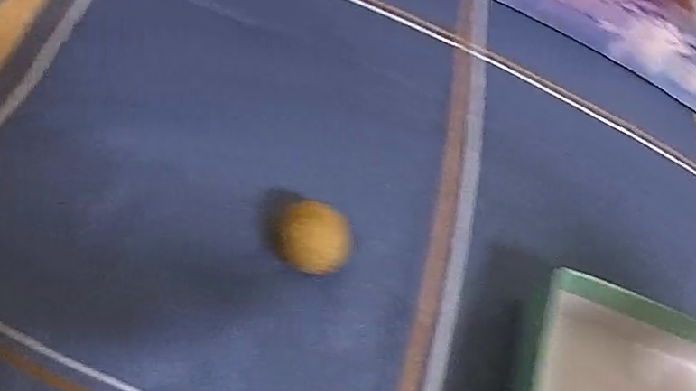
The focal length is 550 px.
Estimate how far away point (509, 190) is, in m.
0.250
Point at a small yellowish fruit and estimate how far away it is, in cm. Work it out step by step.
Location: (313, 235)
Edge pixels: (273, 237), (351, 237)
Apparent size = 351 − 273 = 78 px
Physical size ≈ 2.8 cm
Depth = focal length × physical size / apparent size = 550 × 2.8 / 78 = 19.7 cm
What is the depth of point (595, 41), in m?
0.328
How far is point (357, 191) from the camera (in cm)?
22.4
